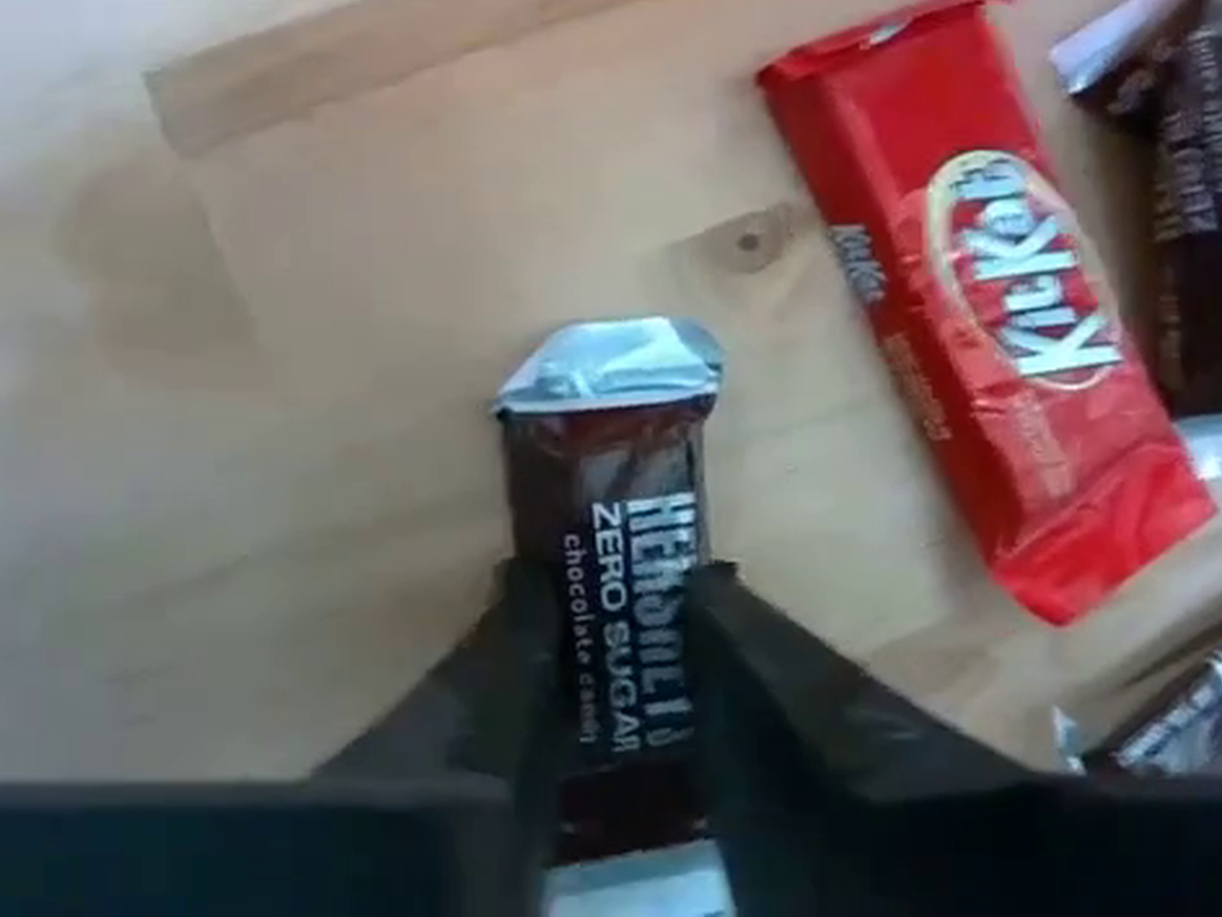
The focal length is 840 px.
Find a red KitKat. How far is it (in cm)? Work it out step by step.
Location: (985, 294)
Edges: (885, 357), (1088, 265)
Size in pixels = √((1088 − 885)² + (357 − 265)²) = 223 px
True size ≈ 2.3 cm
Depth = focal length × true size ÷ size in pixels = 840 × 2.3 ÷ 223 = 8.7 cm
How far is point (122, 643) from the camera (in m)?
0.084
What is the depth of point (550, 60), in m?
0.085
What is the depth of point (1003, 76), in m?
0.084
